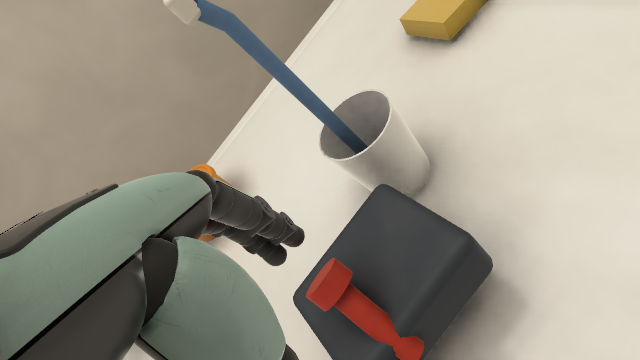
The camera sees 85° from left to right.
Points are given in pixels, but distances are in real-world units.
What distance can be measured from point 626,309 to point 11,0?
6.991ft

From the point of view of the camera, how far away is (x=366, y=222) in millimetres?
240

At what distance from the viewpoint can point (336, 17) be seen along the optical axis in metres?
0.584

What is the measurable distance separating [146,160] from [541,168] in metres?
2.109

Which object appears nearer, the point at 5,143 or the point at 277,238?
the point at 277,238

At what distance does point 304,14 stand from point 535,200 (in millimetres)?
2188

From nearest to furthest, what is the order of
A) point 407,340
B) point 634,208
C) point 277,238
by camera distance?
point 277,238
point 407,340
point 634,208

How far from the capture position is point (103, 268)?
0.197 ft

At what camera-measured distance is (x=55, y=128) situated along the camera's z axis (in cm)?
173.8

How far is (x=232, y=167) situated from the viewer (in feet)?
1.814

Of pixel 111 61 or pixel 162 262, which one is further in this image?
pixel 111 61

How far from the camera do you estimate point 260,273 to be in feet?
1.292

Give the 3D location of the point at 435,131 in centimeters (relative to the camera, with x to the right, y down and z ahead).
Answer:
(11.2, -4.7, 33.9)

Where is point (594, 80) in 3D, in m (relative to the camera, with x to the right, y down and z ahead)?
(0.210, -0.076, 0.268)

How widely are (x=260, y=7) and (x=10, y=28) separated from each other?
3.816 feet

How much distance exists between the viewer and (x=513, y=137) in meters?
0.286

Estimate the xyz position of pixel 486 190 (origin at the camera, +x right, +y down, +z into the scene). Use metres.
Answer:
(0.132, 0.008, 0.279)

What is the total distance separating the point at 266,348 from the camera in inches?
3.11

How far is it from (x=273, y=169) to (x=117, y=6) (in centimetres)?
170.8

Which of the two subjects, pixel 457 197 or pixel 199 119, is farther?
pixel 199 119

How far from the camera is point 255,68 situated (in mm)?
2137

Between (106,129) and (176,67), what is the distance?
1.617 feet

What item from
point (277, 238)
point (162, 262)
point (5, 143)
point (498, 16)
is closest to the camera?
point (162, 262)
